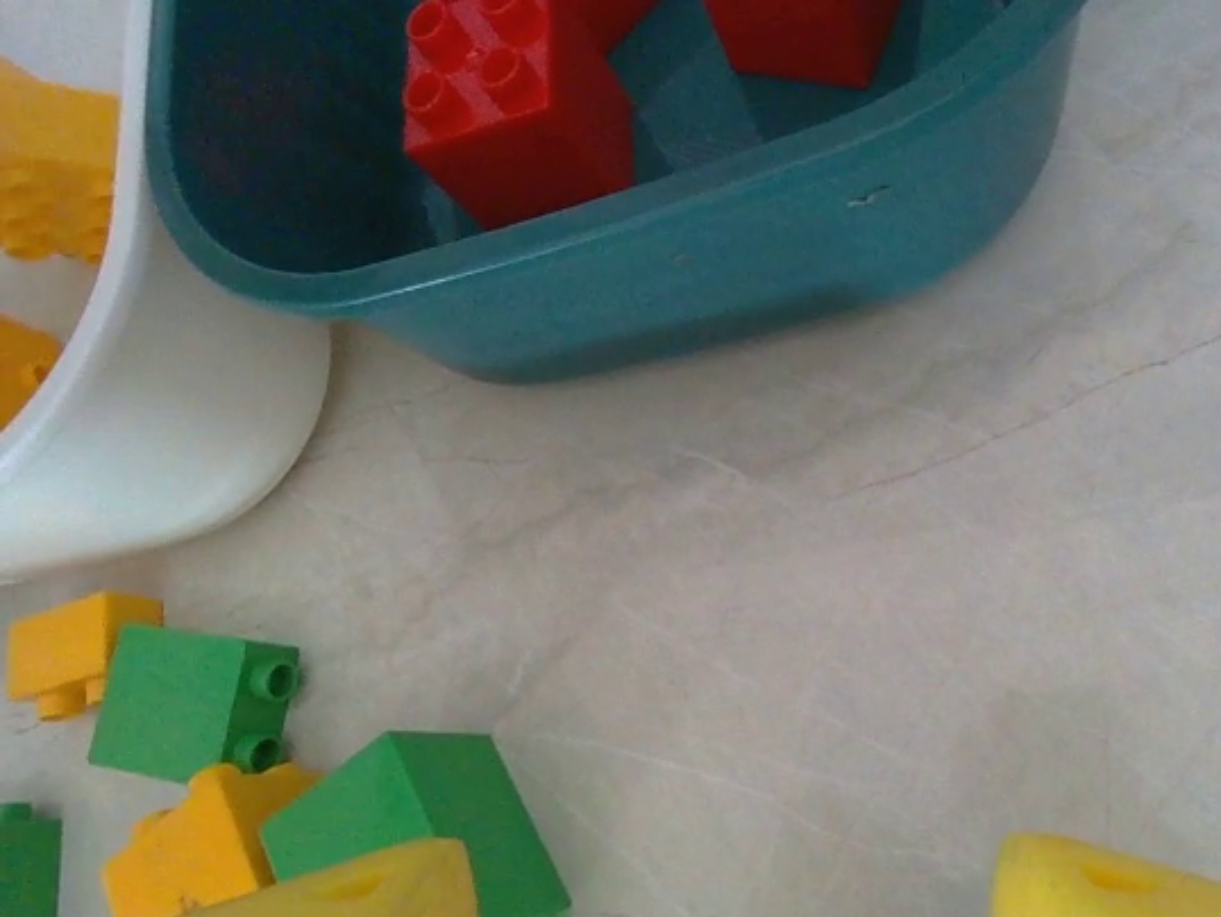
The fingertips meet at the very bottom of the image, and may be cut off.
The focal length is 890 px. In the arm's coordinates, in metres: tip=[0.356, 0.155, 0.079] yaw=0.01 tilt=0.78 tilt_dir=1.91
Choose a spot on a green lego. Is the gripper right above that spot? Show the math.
Green lego: at (194, 702)
Spot straight below the gripper: (848, 849)
Offset right in the image ≈ -0.137 m
Offset up in the image ≈ 0.028 m
Image right, in the arm's axes = (cos(yaw), sin(yaw)) = (cos(0.01), sin(0.01)) = (1.000, 0.010)
Image up, in the arm's axes = (-sin(yaw), cos(yaw)) = (-0.010, 1.000)
Move = offset right * image right + offset up * image up = -0.137 * (1.000, 0.010) + 0.028 * (-0.010, 1.000) = (-0.137, 0.027) m
New position = tip + move = (0.356, 0.155) + (-0.137, 0.027) = (0.219, 0.182) m
Length of the move = sqrt((-0.137)^2 + 0.027^2) = 0.140 m
Lined up (within 0.02 m)? 0.140 >= 0.02, so no
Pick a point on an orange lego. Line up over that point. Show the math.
Orange lego: at (62, 648)
Spot straight below the gripper: (848, 849)
Offset right in the image ≈ -0.179 m
Offset up in the image ≈ 0.043 m
Image right, in the arm's axes = (cos(yaw), sin(yaw)) = (cos(0.01), sin(0.01)) = (1.000, 0.010)
Image up, in the arm's axes = (-sin(yaw), cos(yaw)) = (-0.010, 1.000)
Move = offset right * image right + offset up * image up = -0.179 * (1.000, 0.010) + 0.043 * (-0.010, 1.000) = (-0.179, 0.041) m
New position = tip + move = (0.356, 0.155) + (-0.179, 0.041) = (0.177, 0.196) m
Length of the move = sqrt((-0.179)^2 + 0.041^2) = 0.184 m
Lined up before the move (within 0.02 m)? 0.184 >= 0.02, so no
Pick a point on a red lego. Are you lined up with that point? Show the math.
Red lego: at (516, 107)
Spot straight below the gripper: (848, 849)
Offset right in the image ≈ -0.048 m
Offset up in the image ≈ 0.130 m
Image right, in the arm's axes = (cos(yaw), sin(yaw)) = (cos(0.01), sin(0.01)) = (1.000, 0.010)
Image up, in the arm's axes = (-sin(yaw), cos(yaw)) = (-0.010, 1.000)
Move = offset right * image right + offset up * image up = -0.048 * (1.000, 0.010) + 0.130 * (-0.010, 1.000) = (-0.049, 0.130) m
New position = tip + move = (0.356, 0.155) + (-0.049, 0.130) = (0.307, 0.285) m
Length of the move = sqrt((-0.049)^2 + 0.130^2) = 0.139 m
Lined up (within 0.02 m)? 0.139 >= 0.02, so no
